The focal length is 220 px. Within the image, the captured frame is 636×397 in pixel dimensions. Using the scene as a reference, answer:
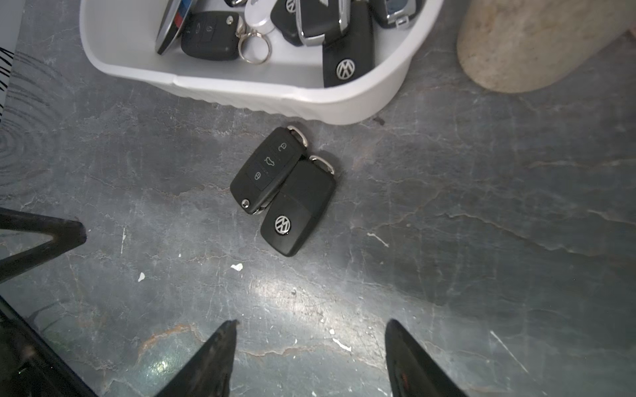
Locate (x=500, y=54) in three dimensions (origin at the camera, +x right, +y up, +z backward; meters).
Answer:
(0.091, 0.064, -0.107)

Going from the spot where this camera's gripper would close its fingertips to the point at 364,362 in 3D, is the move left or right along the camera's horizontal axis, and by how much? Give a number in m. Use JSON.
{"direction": "right", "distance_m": 0.035}

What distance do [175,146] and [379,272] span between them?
8.42 inches

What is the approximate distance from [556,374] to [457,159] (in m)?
0.118

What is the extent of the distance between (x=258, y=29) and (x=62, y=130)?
11.96 inches

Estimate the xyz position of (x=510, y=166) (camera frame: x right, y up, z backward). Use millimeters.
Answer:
(115, 17, -128)

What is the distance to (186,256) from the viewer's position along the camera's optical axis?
8.15 inches

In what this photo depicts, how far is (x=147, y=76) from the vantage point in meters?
0.138

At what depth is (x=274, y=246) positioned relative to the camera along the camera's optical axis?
6.25 inches

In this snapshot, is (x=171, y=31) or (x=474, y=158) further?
(x=171, y=31)

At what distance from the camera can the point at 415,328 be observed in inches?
5.53

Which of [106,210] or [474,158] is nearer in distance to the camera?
[474,158]

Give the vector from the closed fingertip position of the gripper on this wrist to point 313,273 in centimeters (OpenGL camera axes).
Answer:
(0.1, -0.2, -7.0)

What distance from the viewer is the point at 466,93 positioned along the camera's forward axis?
13.7 cm

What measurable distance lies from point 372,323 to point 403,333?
0.076 meters

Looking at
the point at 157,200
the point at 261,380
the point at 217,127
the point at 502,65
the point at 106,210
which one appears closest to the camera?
the point at 502,65

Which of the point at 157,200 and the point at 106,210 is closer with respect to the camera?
the point at 157,200

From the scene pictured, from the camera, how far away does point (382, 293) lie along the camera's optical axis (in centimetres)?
14.8

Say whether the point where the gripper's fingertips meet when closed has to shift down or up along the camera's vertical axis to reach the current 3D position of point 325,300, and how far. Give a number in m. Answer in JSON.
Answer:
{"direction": "down", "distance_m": 0.019}

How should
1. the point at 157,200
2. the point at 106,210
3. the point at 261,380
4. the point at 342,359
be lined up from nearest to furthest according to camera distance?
1. the point at 342,359
2. the point at 261,380
3. the point at 157,200
4. the point at 106,210

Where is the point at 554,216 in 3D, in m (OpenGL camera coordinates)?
(0.132, -0.010, -0.121)

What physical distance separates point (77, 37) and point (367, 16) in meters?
0.378

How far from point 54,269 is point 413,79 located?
443mm

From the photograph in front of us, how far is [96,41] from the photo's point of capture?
0.166m

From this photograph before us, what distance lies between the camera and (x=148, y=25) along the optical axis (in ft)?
0.660

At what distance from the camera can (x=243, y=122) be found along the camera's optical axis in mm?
193

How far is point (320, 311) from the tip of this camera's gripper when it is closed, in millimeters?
72
